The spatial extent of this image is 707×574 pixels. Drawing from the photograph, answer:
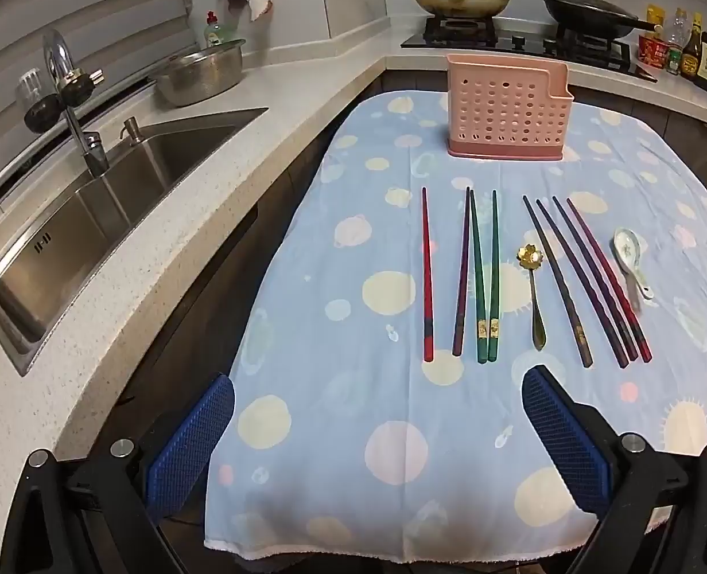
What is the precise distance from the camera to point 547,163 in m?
0.443

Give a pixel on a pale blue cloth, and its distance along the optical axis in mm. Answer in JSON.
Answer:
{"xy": [317, 412], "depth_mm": 264}

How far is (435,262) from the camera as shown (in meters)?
0.347

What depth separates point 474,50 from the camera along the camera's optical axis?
2.422 feet

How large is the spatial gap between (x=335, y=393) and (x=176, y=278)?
194 millimetres

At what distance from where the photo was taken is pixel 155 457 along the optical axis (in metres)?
0.067

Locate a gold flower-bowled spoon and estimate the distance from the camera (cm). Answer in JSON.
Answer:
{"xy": [533, 297], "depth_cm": 30.1}

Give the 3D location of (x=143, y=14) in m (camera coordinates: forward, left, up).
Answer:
(0.633, 0.611, 0.746)

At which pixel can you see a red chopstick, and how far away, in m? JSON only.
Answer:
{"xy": [427, 274], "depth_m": 0.338}

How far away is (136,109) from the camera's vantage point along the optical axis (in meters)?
0.725

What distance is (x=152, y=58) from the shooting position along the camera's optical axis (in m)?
0.732

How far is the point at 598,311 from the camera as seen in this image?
0.274 meters

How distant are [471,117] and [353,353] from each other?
0.356 m

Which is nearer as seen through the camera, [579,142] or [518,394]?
[518,394]

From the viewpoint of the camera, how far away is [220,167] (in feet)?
1.420

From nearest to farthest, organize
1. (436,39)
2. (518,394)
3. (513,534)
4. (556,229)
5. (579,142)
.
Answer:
(513,534) → (518,394) → (556,229) → (579,142) → (436,39)

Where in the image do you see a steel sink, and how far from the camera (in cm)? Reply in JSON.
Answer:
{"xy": [105, 222], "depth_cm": 63.7}

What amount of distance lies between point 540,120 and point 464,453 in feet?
1.437

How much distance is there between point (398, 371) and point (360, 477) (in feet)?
0.297

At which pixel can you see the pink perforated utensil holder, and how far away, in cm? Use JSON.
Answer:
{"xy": [507, 116], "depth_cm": 41.2}

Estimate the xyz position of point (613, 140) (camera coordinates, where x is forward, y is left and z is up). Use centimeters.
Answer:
(47.7, -47.6, 26.4)

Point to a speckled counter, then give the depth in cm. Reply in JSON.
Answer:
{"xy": [156, 262], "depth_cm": 31.6}

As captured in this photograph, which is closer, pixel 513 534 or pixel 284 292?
pixel 513 534
